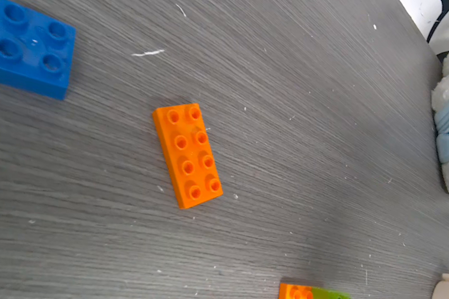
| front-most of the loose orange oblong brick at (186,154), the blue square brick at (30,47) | blue square brick |
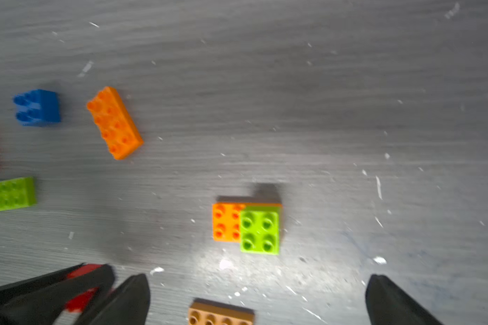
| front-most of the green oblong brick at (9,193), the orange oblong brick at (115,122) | orange oblong brick |
